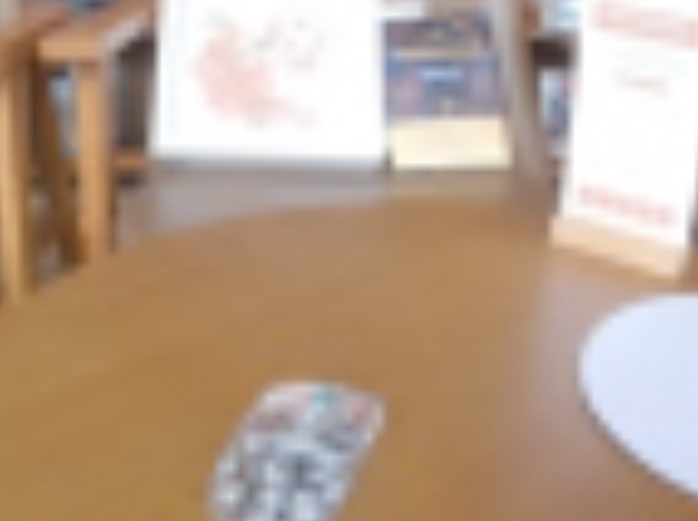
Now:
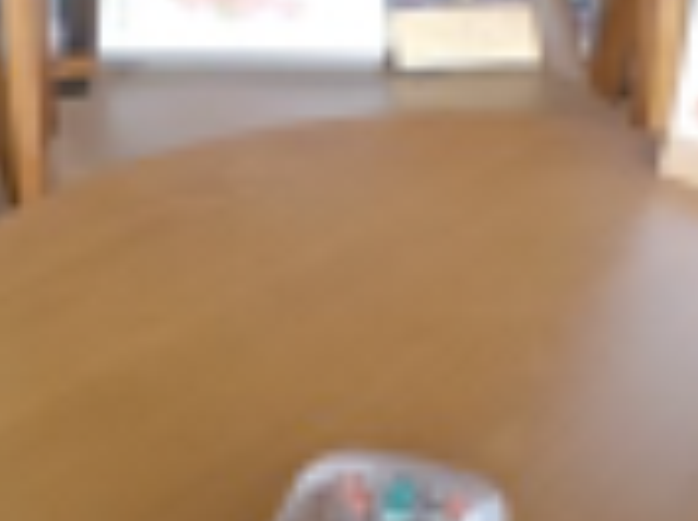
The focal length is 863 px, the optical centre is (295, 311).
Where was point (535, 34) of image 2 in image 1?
[506, 141]
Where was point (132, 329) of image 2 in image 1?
[179, 325]
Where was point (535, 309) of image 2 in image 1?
[434, 321]
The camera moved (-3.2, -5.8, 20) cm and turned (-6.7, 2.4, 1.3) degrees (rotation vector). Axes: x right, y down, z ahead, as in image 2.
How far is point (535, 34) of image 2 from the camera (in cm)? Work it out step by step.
Match in image 1: (506, 141)
Lens distortion: too large to triangulate
Estimated depth ≈ 85.8 cm
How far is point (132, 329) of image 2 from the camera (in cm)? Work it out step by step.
Match in image 1: (179, 325)
Lens distortion: small
With the camera's turn undone = (179, 325) rotated by (6.7, -2.4, -1.3) degrees = (140, 227)
Disparity in y = 227 - 329 = -102 px
Pixels from centre = 227 - 311 = -84 px
Depth = (focal length * move down - pixels from centre * move ahead) / disparity = (863 * (-5.8) - (-84) * 20) / (-102) = (-5005.4 - (-1680)) / (-102) = -3325.4 / (-102) = 32.6 cm
